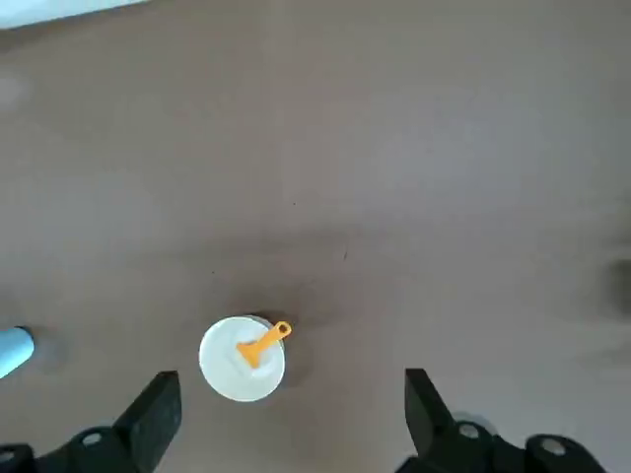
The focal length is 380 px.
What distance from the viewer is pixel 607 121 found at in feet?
1.517

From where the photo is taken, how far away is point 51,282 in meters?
0.587

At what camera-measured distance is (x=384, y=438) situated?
1.785 ft

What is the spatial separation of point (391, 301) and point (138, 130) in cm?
43.2

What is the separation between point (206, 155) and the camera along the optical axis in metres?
0.535

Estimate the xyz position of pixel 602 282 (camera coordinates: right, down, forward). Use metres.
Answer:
(0.365, 0.056, 0.482)

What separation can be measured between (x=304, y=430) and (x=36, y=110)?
0.616m

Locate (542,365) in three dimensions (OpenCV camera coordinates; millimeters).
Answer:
(300, 169, 503)

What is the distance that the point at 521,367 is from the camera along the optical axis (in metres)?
0.508

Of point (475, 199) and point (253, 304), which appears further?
point (253, 304)

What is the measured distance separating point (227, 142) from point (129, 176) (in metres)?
0.156

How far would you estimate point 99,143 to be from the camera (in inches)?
21.80

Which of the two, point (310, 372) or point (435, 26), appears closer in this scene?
point (435, 26)

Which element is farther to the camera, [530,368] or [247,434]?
[247,434]

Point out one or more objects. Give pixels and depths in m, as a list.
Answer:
- orange-handled brush (263, 341): 0.511 m

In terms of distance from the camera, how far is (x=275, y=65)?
509 mm

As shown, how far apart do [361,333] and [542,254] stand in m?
0.259

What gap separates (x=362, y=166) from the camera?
508mm
